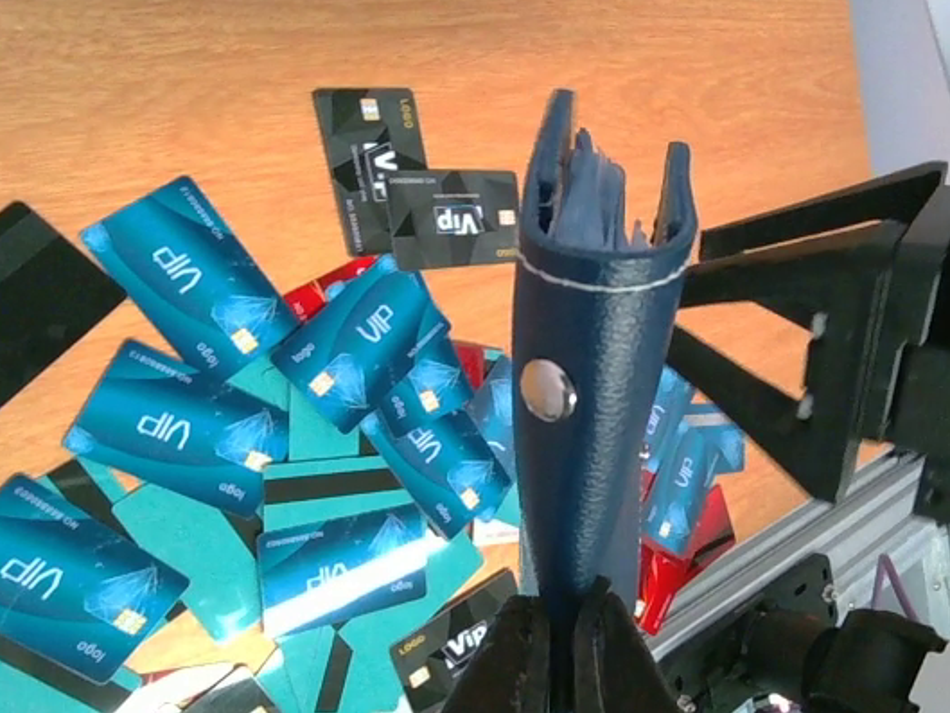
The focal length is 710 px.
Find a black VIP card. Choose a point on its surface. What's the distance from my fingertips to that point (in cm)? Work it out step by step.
Where the fingertips would meet: pixel (561, 629), depth ~ 9.5 cm
Black VIP card: pixel (372, 135), depth ~ 36.8 cm
Forward = object depth - fingertip depth = 36.8 - 9.5 = 27.3 cm
Right of the fingertips ~ -9.7 cm
Down from the fingertips ~ -16.3 cm
Total distance = sqrt(forward**2 + right**2 + down**2) = sqrt(27.3**2 + (-9.7)**2 + (-16.3)**2) = 33.2 cm
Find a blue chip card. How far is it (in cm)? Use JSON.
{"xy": [78, 593], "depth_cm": 29.9}
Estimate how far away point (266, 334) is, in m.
0.341
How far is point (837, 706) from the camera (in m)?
0.447
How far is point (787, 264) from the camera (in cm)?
16.3
